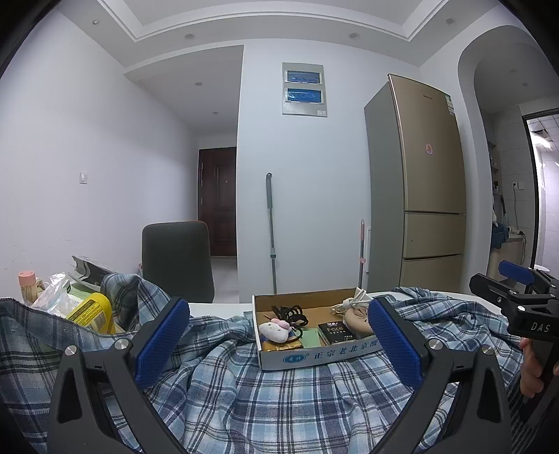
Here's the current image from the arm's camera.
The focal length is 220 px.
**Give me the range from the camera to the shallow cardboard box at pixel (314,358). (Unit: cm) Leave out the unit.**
26.5

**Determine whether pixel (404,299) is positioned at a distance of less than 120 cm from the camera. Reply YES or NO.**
YES

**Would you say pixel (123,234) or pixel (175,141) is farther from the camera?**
pixel (175,141)

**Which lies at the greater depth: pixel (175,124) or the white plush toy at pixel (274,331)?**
pixel (175,124)

